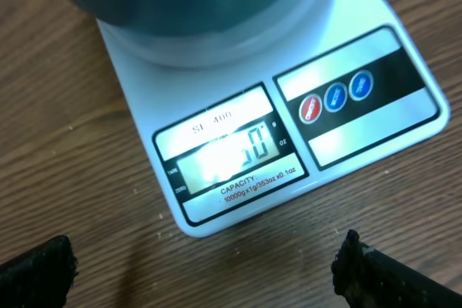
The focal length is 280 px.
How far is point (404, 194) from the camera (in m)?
0.146
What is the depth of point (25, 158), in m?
0.186
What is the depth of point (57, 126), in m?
0.188
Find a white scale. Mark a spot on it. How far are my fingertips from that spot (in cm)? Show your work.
Where the fingertips would meet: pixel (208, 253), depth ≈ 9.5 cm
White scale: pixel (262, 123), depth ≈ 14.7 cm
Ahead = object depth - fingertip depth = 14.7 - 9.5 = 5.2 cm
Right of the fingertips ≈ 2.8 cm
Down from the fingertips ≈ -5.0 cm
Total distance = √(ahead² + right² + down²) = √(5.2² + 2.8² + (-5.0)²) = 7.7 cm
